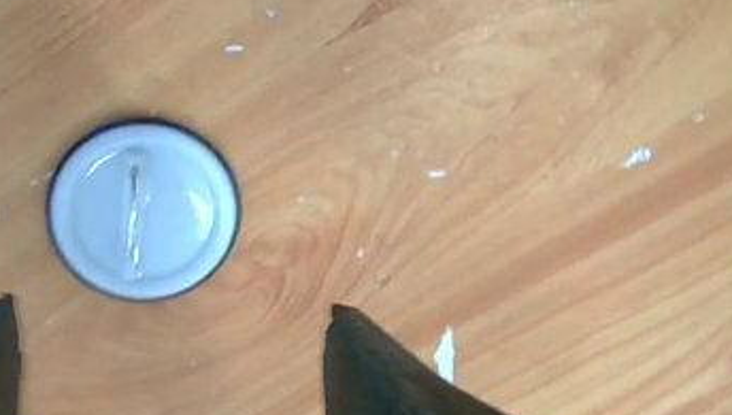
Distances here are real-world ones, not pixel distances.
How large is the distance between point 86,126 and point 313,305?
0.07 m

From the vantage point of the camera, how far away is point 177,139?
0.20 m

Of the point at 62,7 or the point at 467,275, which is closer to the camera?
the point at 62,7

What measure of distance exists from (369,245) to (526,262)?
0.04 m

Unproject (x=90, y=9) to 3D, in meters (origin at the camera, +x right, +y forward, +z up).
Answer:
(-0.058, 0.186, 0.042)

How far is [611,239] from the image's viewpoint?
9.12 inches

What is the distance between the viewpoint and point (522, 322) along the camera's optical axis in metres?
0.23

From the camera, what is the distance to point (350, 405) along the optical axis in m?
0.13

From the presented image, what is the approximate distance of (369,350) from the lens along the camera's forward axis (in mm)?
121

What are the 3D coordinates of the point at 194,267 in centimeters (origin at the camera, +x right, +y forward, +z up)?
(-3.9, 20.8, -1.4)

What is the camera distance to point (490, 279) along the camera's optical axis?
22.8cm

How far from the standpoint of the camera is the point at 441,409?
10.3 centimetres

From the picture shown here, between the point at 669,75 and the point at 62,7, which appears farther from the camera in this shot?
the point at 669,75

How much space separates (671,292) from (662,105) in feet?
0.15

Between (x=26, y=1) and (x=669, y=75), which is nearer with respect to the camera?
(x=26, y=1)

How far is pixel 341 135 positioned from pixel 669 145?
2.98 inches

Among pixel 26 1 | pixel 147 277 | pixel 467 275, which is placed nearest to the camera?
pixel 26 1

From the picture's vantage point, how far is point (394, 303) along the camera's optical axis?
22.5cm

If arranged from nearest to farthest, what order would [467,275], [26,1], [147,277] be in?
[26,1]
[147,277]
[467,275]

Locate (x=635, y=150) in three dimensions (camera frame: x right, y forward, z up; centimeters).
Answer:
(5.9, 22.5, 1.3)

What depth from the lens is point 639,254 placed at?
0.770ft

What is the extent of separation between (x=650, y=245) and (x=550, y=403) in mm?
46

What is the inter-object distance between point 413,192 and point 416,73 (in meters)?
0.03
